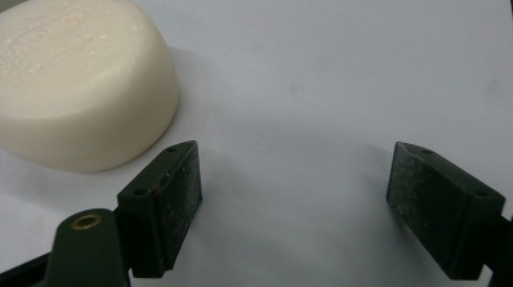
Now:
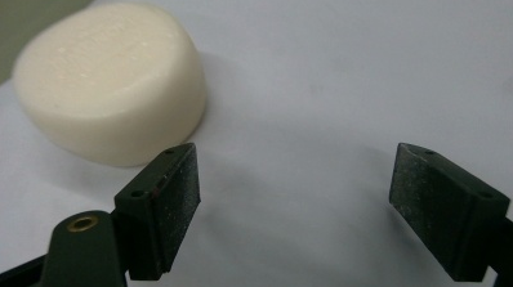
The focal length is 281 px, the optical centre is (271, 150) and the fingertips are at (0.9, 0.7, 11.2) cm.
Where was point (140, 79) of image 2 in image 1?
[99, 75]
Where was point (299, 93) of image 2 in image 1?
[280, 92]
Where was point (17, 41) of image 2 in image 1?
out of view
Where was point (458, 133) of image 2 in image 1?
[447, 133]
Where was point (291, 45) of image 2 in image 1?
[271, 43]
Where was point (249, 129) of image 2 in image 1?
[226, 130]
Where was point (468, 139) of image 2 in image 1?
[458, 140]
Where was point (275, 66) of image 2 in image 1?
[254, 63]
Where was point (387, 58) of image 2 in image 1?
[372, 58]
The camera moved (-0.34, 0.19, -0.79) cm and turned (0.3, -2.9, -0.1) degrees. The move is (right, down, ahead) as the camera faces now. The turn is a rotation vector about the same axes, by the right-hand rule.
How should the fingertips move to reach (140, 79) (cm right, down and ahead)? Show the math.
Match in image 1: (99, 75)
Lens distortion: small
Without the rotation = (99, 75) rotated by (-0.3, 2.9, 0.1) degrees = (118, 78)
Parallax in x = 118 - 140 = -22 px
Pixels from centre = 118 - 271 = -153 px
Depth = (focal length * move right - pixels from centre * move ahead) / parallax = (281 * (-0.34) - (-153) * (-0.79)) / (-22) = (-95.54 - 120.87) / (-22) = -216.41 / (-22) = 9.8 cm
Right of the camera = (x - centre x) * depth / focal length = (140 - 271) * 9.8 / 281 = -4.6 cm
Down from the camera = (y - centre y) * depth / focal length = (79 - 150) * 9.8 / 281 = -2.5 cm
From the fingertips = (right, down, depth) - fingertips = (-4.6, -2.5, 9.8) - (0.9, 0.7, 11.2) = (-5.5, -3.2, -1.4) cm
Between the fingers? no
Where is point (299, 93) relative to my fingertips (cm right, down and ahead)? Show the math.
Match in image 1: (280, 92)
Lens distortion: small
Without the rotation = (280, 92) rotated by (-0.3, 2.9, 0.1) degrees = (294, 93)
Parallax in x = 294 - 299 = -5 px, too small to triangulate
Depth ≈ 13.5 cm
Right of the camera = (x - centre x) * depth / focal length = (299 - 271) * 13.5 / 281 = 1.3 cm
Down from the camera = (y - centre y) * depth / focal length = (93 - 150) * 13.5 / 281 = -2.7 cm
From the fingertips = (right, down, depth) - fingertips = (1.3, -2.7, 13.5) - (0.9, 0.7, 11.2) = (0.4, -3.4, 2.3) cm
Between the fingers? no
